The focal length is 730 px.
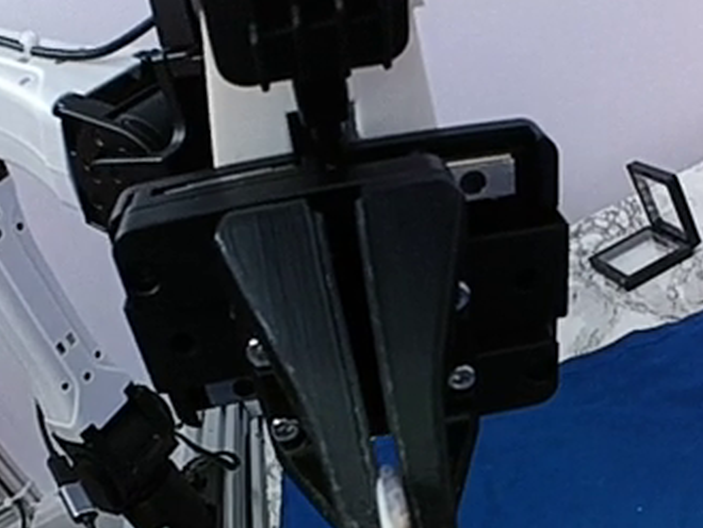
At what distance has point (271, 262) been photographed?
0.425 ft

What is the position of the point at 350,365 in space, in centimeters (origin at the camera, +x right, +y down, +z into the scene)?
(0.0, 1.6, 11.5)

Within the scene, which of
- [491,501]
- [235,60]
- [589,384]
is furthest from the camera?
[589,384]

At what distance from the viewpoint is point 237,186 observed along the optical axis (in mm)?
149

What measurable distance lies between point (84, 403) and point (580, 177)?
54.6 cm

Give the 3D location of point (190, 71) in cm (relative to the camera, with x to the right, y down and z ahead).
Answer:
(-5.5, -6.5, 23.6)

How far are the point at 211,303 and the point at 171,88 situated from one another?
4.52 inches

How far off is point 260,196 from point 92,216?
0.553 ft

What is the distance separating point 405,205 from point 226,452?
0.57m

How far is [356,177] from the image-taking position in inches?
5.68

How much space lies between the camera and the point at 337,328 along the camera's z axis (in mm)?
119

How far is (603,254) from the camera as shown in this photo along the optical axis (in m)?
0.62

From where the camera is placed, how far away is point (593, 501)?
38.5 cm

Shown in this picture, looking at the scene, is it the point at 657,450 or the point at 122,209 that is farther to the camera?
the point at 657,450

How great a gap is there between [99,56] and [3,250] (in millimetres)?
196

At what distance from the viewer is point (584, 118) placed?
0.74 meters

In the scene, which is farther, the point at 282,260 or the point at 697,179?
the point at 697,179

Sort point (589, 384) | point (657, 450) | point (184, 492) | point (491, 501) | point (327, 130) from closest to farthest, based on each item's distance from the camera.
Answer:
point (327, 130)
point (657, 450)
point (491, 501)
point (589, 384)
point (184, 492)

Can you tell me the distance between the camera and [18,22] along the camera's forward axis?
0.64m

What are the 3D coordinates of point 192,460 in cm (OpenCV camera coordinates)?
(-15.8, 18.6, 67.9)

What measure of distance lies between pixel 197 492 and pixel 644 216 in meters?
0.48

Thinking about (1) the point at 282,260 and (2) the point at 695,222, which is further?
(2) the point at 695,222

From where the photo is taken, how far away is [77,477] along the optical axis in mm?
465
